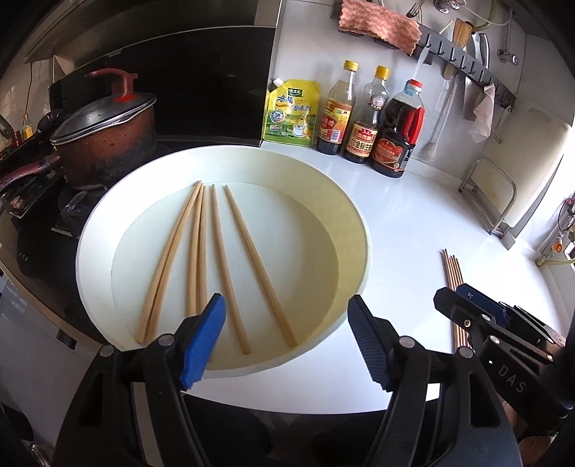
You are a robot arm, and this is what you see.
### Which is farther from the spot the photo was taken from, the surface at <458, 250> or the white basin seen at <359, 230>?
The surface at <458, 250> is deeper.

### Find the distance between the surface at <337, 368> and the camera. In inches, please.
About 7.3 inches.

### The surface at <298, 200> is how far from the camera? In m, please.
Roughly 0.309 metres from the viewpoint.

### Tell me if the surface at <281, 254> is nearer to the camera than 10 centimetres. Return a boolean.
false

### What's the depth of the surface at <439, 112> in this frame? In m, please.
Depth: 0.433 metres.

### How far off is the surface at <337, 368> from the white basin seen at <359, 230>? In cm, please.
Close to 14.0 centimetres.

